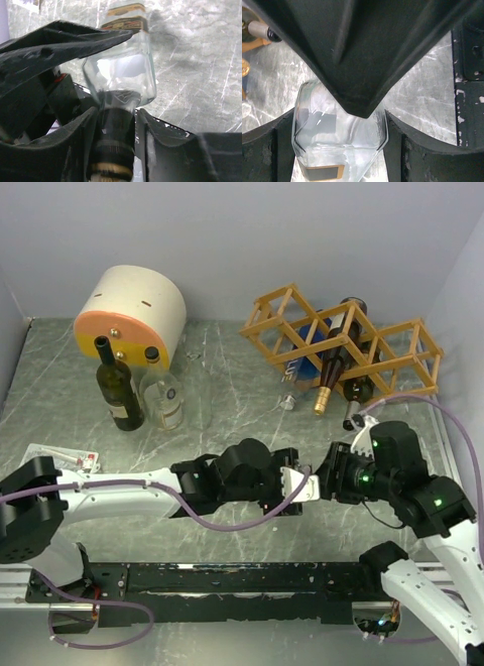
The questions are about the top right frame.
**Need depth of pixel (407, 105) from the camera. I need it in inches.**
Approximately 10.8 inches.

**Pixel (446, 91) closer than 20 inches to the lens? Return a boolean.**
True

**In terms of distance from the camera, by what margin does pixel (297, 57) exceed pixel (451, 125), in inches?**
About 4.3 inches.

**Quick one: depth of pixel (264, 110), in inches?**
It's about 14.0 inches away.

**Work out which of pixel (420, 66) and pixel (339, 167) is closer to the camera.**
It looks like pixel (339, 167) is nearer.

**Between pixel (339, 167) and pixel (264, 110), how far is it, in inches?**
Best guess: 13.0 inches.

